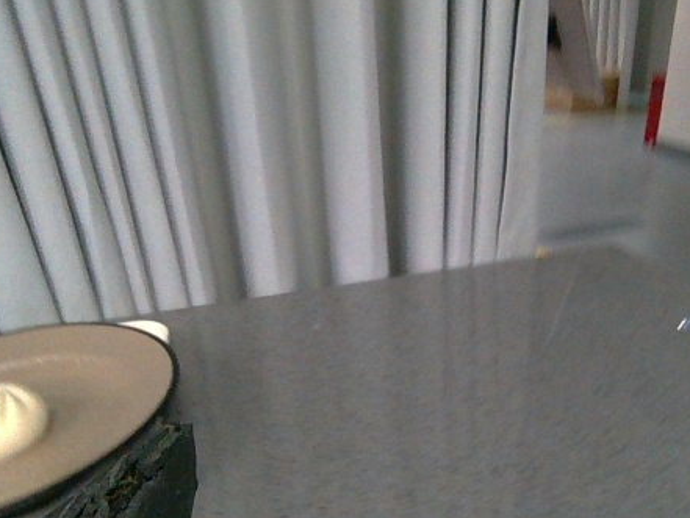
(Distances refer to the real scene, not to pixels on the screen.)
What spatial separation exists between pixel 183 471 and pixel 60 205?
0.569 m

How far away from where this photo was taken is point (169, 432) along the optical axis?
9.4 cm

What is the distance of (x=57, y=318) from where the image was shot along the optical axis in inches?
25.23

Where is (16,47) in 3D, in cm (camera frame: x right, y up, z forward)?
(-27.7, 17.7, 55.2)

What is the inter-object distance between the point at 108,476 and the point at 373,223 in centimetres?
59.7

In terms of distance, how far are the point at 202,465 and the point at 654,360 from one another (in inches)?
14.65

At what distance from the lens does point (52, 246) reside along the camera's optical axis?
61.3 centimetres

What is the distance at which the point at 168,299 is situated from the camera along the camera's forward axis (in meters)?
0.653

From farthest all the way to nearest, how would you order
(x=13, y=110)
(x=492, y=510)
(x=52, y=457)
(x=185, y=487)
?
(x=13, y=110) > (x=52, y=457) > (x=492, y=510) > (x=185, y=487)

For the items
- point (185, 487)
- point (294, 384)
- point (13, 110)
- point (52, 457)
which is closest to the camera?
point (185, 487)

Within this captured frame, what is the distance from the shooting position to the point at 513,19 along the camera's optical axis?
25.06 inches

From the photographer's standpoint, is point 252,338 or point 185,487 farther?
point 252,338

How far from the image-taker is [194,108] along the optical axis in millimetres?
609

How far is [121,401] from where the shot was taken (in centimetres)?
44.9

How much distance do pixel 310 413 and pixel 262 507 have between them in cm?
10.2

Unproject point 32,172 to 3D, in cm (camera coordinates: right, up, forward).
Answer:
(-28.4, 7.7, 58.7)

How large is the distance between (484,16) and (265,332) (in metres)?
0.383

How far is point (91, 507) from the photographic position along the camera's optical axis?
0.249 feet

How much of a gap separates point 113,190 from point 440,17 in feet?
1.159

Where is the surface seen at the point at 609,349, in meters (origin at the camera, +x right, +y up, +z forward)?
(0.231, -0.079, 0.527)

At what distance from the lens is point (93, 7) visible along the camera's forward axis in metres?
0.546

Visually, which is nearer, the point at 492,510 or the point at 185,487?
the point at 185,487
